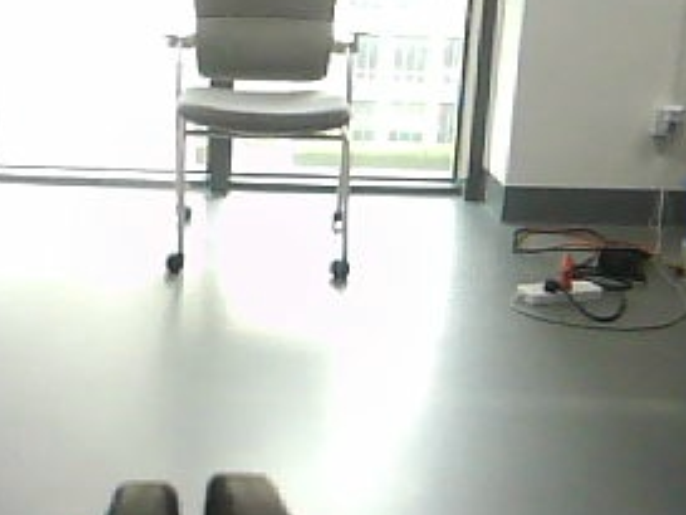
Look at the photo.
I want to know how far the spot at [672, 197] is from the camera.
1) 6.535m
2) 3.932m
2)
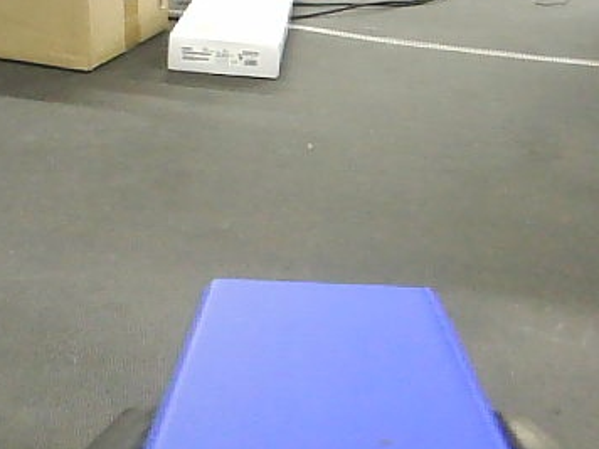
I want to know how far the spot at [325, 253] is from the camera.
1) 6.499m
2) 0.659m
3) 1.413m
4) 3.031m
2)
